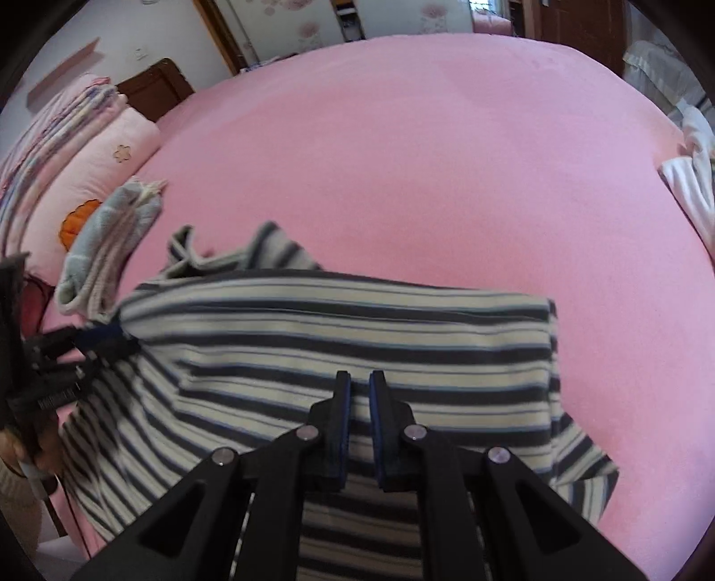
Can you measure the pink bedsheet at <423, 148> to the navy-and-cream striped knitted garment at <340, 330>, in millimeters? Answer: 185 millimeters
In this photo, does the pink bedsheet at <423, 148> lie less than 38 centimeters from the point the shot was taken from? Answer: yes
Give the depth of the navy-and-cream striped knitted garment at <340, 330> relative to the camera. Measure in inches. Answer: 5.2 inches
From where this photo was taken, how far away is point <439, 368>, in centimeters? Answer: 12.0 centimeters
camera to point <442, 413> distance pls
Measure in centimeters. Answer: 11.1 centimeters
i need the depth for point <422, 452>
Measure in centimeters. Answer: 6.7 centimeters
